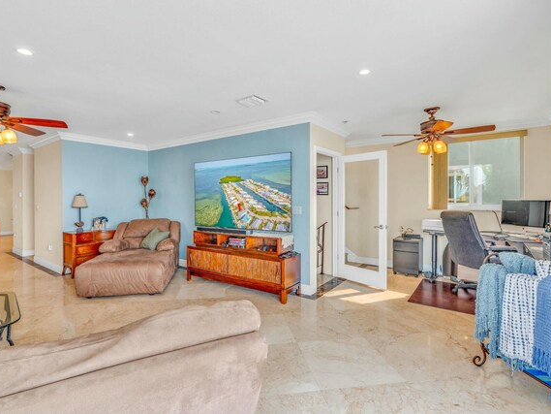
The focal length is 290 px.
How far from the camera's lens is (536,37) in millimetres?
2181

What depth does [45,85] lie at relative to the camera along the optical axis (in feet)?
9.31

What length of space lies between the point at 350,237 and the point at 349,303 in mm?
1748

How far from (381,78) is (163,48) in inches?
77.4

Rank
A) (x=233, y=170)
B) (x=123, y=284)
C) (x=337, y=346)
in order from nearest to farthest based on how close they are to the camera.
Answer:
(x=337, y=346) → (x=123, y=284) → (x=233, y=170)

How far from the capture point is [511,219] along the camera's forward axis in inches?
166

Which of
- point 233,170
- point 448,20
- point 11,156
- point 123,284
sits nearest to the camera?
point 448,20

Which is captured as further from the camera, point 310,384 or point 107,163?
point 107,163

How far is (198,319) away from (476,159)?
5.41m

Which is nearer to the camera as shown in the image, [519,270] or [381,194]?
[519,270]

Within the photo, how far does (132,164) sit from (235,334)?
548 cm

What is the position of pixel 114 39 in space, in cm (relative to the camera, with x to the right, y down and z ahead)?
(-117, -121, 206)

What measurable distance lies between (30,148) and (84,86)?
4612 millimetres

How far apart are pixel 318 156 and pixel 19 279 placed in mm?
5217

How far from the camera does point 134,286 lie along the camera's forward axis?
150 inches

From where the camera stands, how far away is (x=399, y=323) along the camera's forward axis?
3.09 meters

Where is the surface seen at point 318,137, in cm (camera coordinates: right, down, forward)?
(60, -98, 411)

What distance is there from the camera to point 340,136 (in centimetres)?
476

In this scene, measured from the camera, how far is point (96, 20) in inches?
73.2

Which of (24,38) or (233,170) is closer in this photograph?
(24,38)

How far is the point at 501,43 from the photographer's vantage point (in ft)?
7.33

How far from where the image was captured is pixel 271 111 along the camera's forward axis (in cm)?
375

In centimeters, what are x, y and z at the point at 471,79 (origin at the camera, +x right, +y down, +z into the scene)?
(190, -123, 288)
